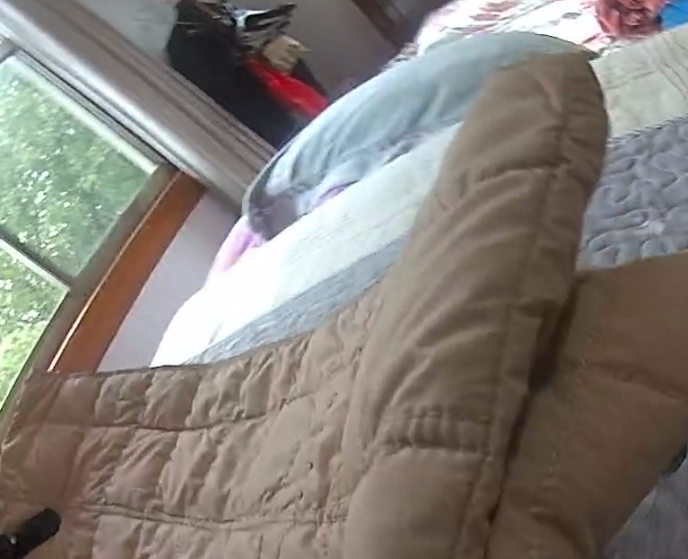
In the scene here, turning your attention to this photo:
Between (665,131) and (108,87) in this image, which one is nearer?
(665,131)

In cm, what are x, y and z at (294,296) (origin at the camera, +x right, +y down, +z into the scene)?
(-5.8, 1.9, 64.7)

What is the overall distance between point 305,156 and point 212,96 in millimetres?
1239

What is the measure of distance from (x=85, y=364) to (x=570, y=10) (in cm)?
195.7

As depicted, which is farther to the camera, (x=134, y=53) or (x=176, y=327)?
(x=134, y=53)

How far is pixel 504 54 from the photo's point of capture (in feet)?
2.987

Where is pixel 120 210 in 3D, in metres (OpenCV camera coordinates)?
(-0.859, -0.306, 2.019)

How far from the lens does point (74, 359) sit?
64.17 inches

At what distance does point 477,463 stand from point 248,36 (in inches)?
95.34

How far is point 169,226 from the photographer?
2.019 metres

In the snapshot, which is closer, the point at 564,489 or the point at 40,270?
the point at 564,489

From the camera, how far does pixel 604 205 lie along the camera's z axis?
0.354 metres

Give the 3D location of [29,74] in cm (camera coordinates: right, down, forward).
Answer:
(-130.6, -94.7, 194.2)

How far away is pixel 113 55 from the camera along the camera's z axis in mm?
1888

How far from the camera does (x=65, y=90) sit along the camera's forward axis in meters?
1.970

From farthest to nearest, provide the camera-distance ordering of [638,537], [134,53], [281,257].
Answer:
[134,53], [281,257], [638,537]

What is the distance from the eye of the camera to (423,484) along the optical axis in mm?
74

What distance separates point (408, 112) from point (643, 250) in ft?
2.407

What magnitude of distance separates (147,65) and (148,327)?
1.022 meters

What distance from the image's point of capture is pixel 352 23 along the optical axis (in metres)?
2.620

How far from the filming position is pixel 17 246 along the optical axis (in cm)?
169.2

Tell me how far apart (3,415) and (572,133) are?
1.792m

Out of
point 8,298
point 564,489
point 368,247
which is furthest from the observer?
point 8,298
